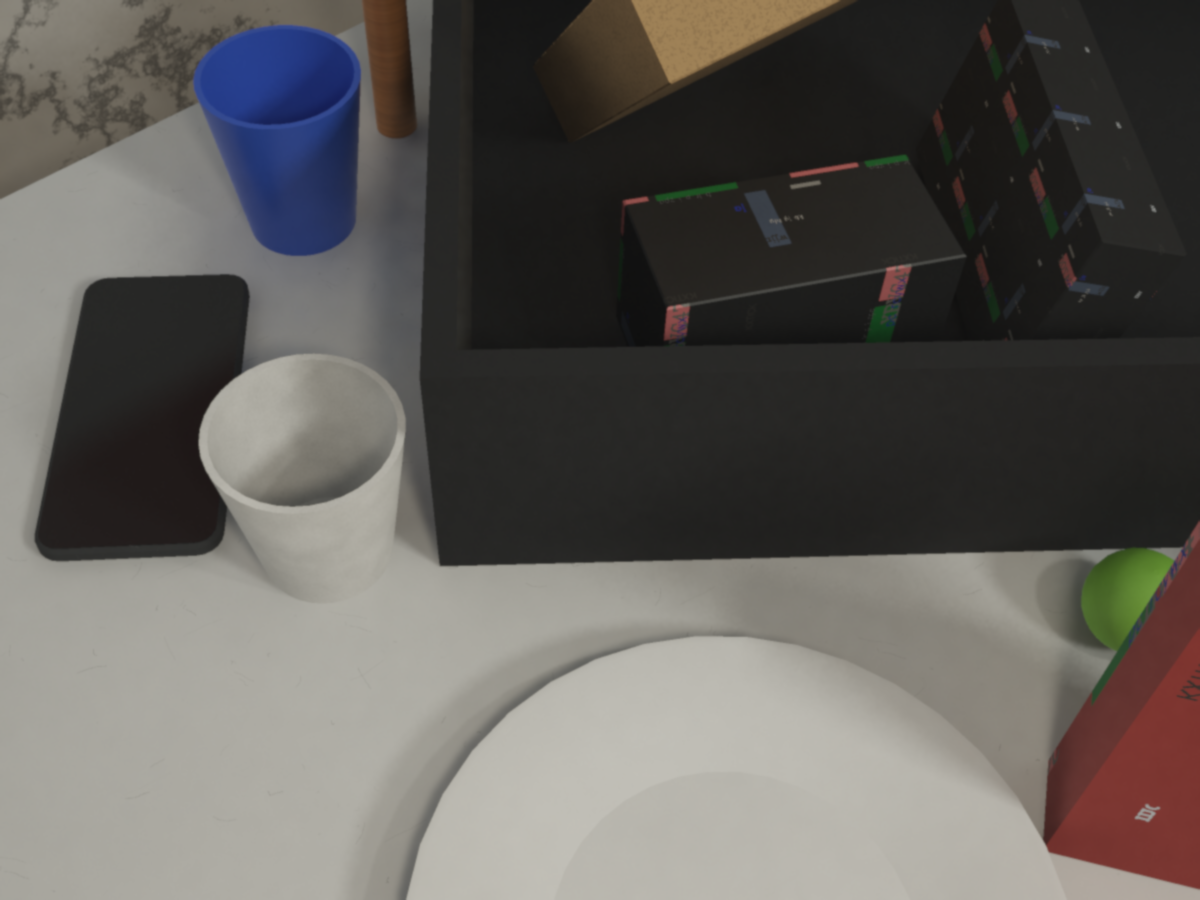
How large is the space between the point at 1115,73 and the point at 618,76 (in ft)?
1.17

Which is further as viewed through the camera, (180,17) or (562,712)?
(180,17)

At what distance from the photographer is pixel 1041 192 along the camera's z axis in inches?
24.21

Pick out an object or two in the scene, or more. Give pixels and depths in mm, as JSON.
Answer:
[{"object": "cup", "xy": [309, 459], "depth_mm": 590}, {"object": "phone", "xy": [142, 419], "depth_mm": 624}]

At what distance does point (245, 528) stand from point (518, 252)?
22.7 cm

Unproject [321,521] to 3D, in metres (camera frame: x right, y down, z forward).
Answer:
(-0.101, 0.026, 0.518)

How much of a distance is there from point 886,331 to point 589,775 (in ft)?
0.79

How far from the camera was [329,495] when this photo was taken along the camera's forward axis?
0.61 m

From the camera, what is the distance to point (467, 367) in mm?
501

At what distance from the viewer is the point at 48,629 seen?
1.865 feet

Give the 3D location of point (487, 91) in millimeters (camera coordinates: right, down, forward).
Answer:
(-61, -195, 777)

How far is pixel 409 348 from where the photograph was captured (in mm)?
665

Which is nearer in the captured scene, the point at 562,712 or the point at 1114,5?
the point at 562,712

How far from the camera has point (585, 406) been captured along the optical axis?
514mm

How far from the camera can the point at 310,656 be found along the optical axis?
56.5cm

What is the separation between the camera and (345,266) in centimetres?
69.7

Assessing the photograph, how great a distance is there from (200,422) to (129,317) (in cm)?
7.5

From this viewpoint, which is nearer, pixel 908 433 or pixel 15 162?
pixel 908 433
